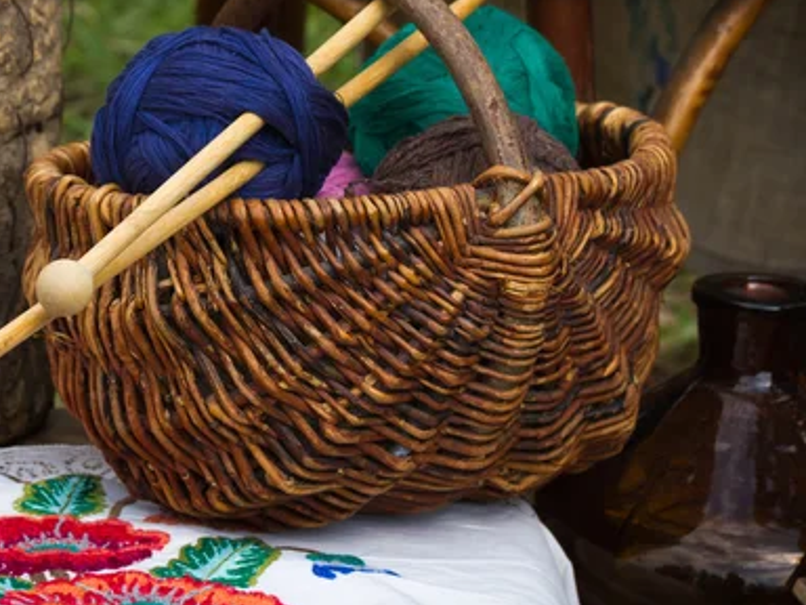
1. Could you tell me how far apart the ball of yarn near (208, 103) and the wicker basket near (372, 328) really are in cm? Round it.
11 centimeters.
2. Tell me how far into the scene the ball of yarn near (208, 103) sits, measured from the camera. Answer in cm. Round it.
106 centimeters.
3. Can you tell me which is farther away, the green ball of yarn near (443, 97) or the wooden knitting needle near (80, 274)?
The green ball of yarn.
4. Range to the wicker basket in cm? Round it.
104 centimeters.
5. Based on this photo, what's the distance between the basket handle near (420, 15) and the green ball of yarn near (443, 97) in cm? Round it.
12 centimeters.
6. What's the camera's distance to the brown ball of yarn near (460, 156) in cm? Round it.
112 centimeters.
